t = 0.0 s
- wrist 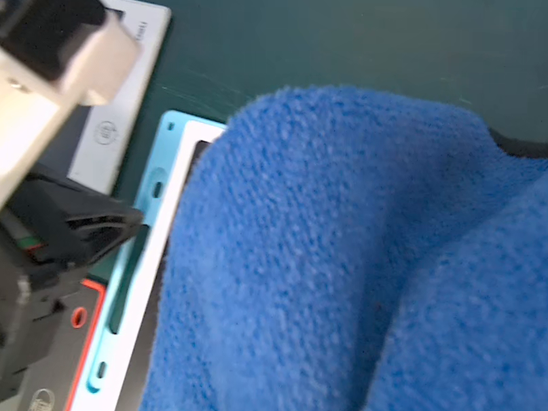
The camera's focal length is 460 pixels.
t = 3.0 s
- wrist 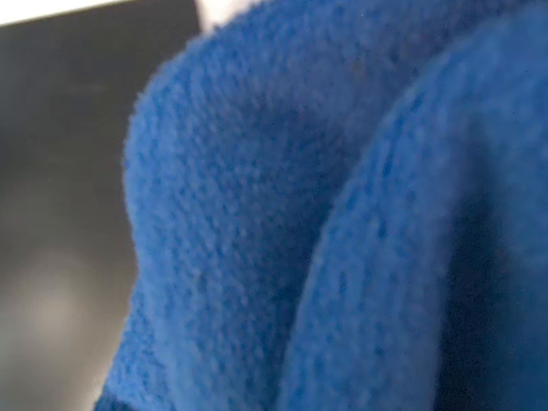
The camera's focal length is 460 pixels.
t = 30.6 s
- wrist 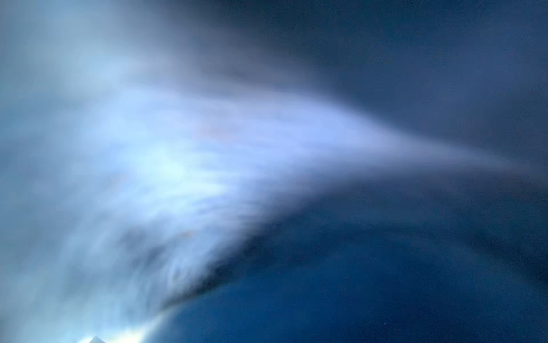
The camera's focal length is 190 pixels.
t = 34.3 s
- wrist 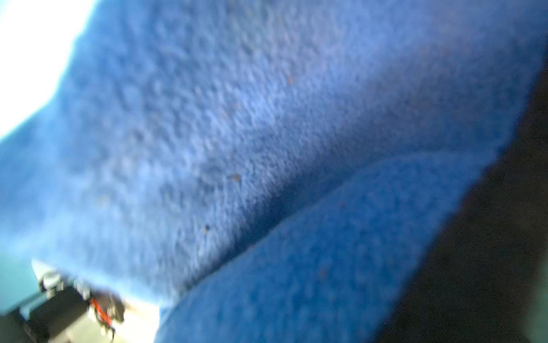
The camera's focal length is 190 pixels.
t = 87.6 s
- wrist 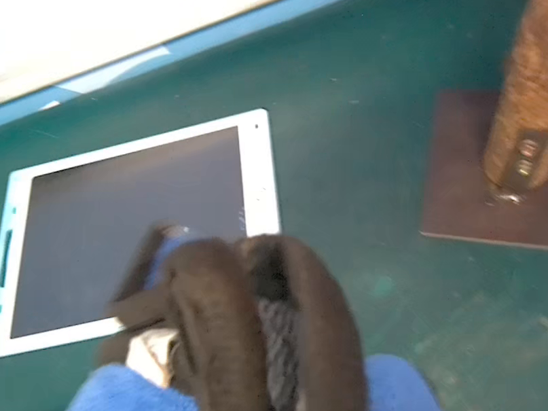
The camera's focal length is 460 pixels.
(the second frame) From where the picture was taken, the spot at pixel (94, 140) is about 9.4 cm away.
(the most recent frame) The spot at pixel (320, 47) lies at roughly 51.0 cm from the camera.
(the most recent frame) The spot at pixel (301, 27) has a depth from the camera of 53.0 cm.
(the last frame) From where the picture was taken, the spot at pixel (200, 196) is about 45.4 cm away.
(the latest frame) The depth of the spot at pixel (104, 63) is 47.5 cm.
